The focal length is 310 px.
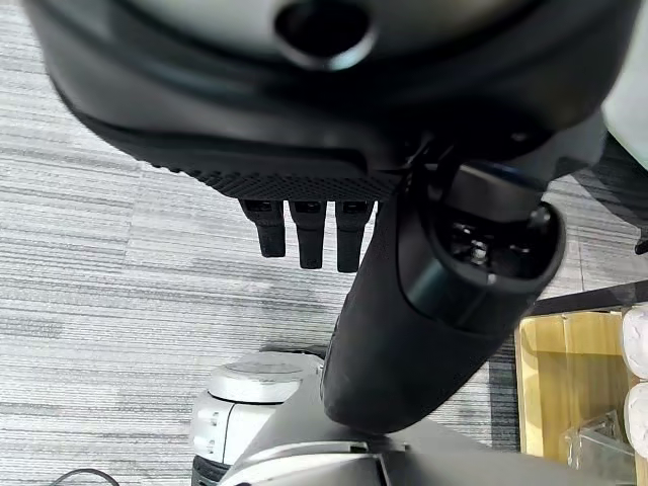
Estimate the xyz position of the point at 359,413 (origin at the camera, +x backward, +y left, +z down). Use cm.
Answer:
(-8.7, -0.6, 4.5)

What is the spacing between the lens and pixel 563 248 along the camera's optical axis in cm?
5.5

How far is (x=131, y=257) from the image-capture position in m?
0.49

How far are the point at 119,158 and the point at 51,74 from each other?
0.57 metres

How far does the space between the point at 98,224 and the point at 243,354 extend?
0.31m

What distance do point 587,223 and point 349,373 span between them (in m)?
0.79

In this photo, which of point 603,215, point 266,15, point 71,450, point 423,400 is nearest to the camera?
point 266,15

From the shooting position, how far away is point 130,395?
1.536 ft

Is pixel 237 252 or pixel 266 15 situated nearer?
pixel 266 15

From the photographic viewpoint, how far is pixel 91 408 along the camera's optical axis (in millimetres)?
458

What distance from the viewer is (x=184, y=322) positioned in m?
0.49

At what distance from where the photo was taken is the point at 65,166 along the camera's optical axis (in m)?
0.50

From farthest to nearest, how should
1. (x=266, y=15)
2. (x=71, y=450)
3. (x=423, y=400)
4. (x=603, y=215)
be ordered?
(x=603, y=215) > (x=71, y=450) > (x=423, y=400) > (x=266, y=15)

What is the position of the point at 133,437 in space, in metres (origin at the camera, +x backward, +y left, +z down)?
(-0.460, 0.311, 0.275)

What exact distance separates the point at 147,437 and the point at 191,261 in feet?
0.90

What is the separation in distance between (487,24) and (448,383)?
65mm

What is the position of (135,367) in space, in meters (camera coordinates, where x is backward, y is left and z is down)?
(-0.475, 0.317, 0.173)

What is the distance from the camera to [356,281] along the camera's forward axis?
7.3 centimetres

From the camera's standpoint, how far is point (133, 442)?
0.46 m

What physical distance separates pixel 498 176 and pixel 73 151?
26.35 inches

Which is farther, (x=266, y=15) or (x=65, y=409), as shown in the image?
(x=65, y=409)

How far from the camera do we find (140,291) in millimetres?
490

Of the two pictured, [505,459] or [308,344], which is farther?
[308,344]
